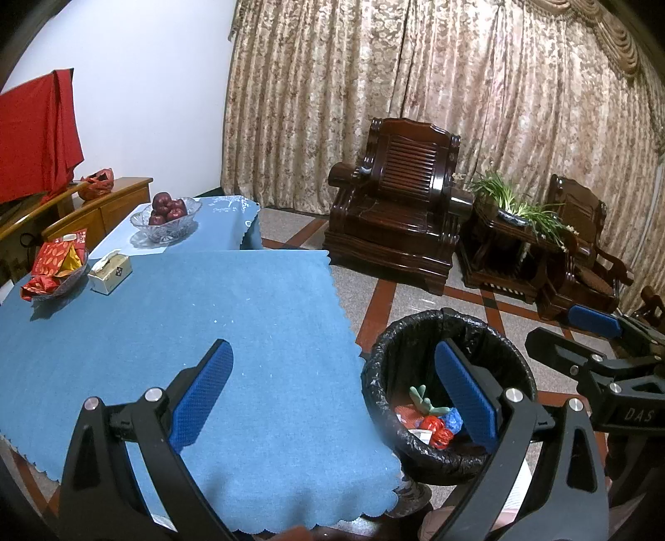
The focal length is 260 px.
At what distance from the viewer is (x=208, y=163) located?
7.183ft

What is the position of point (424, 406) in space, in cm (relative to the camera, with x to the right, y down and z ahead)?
(21.0, 31.0, 51.3)

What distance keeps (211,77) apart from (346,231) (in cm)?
205.6

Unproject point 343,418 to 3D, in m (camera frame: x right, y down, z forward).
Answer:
(0.012, 0.209, 0.328)

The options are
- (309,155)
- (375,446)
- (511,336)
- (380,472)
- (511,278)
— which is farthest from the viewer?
(309,155)

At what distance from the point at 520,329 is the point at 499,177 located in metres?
1.059

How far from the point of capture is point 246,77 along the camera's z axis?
1874 millimetres

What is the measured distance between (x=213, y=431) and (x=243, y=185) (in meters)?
2.549

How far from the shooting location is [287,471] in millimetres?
249

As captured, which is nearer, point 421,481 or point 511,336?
point 421,481

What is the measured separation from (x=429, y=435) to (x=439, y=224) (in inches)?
49.02

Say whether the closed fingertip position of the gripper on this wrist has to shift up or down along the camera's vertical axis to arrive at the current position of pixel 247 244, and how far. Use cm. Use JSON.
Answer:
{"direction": "up", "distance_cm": 18.2}

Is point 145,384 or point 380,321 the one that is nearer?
point 145,384

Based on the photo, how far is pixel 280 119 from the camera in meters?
2.016

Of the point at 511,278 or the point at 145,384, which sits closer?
the point at 145,384

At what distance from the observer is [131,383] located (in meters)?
0.301

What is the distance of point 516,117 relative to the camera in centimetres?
135.3

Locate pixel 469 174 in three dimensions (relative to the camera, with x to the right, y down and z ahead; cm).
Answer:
(106.7, -77.7, 171.8)

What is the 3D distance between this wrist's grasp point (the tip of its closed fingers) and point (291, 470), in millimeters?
253

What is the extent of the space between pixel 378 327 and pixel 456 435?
760 millimetres

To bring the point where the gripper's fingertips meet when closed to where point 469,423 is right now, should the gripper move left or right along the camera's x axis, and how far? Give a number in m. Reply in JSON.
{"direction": "right", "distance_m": 0.049}

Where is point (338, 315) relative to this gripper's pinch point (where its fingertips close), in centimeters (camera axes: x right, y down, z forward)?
(0.7, 5.1, 38.8)

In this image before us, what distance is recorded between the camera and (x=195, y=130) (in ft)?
6.030

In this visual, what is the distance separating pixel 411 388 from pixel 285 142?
88.86 inches

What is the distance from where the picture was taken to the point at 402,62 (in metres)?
1.452

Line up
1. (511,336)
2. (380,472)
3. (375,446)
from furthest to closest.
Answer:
1. (511,336)
2. (375,446)
3. (380,472)

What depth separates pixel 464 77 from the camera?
1385 millimetres
